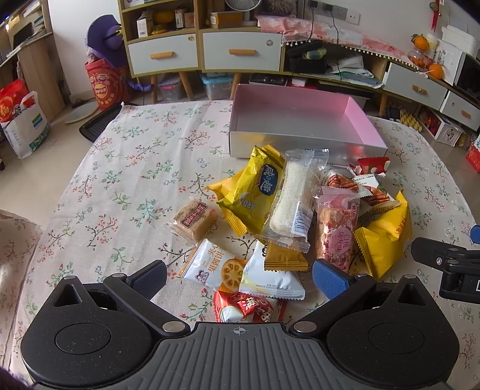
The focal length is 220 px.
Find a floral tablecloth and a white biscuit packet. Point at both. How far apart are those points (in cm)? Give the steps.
Floral tablecloth: pixel (126, 168), depth ≈ 32.8 cm
White biscuit packet: pixel (211, 265), depth ≈ 21.8 cm
Difference across the image ≈ 19.9 cm
Depth difference = 32.8 - 21.8 = 11.0 cm
Distance = √(difference across the image² + depth difference²) = √(19.9² + 11.0²) = 22.7 cm
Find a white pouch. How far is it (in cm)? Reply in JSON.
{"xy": [270, 279], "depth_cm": 20.4}
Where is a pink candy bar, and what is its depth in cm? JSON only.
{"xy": [337, 228], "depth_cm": 19.1}
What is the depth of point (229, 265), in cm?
21.9
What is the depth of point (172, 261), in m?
0.235
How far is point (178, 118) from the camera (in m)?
0.413
